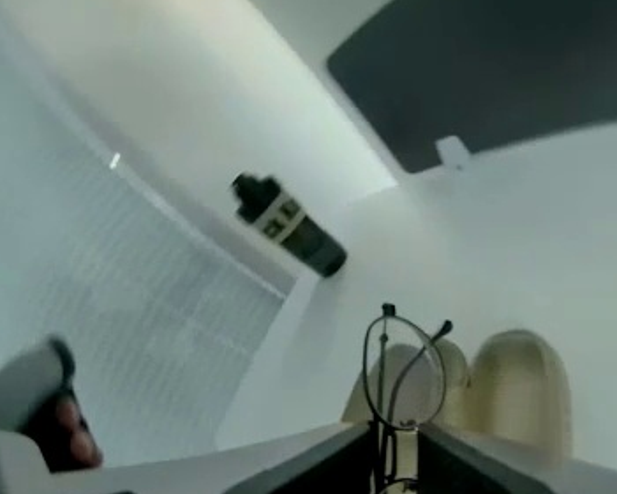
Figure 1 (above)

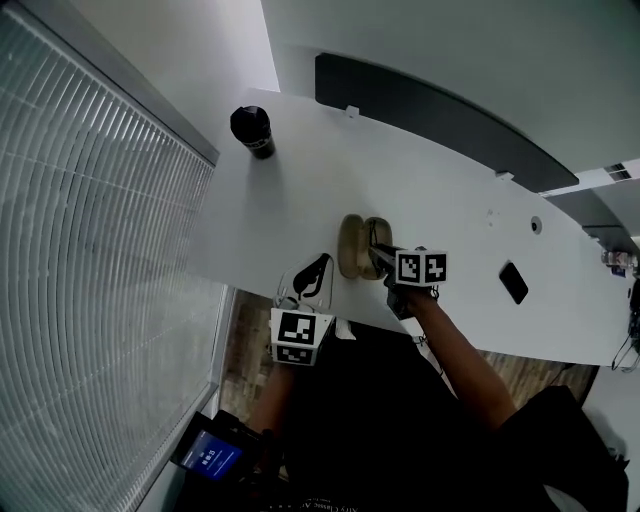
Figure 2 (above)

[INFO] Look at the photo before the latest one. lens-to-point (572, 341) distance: 115 millimeters
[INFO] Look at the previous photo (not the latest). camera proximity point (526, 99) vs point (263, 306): point (526, 99)
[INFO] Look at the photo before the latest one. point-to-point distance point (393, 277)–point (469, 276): 114 millimeters
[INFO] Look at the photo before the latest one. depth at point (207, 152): 578 millimeters
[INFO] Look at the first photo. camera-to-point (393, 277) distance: 333 millimeters
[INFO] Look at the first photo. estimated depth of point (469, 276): 231 millimeters
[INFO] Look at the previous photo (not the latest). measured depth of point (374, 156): 723 millimeters
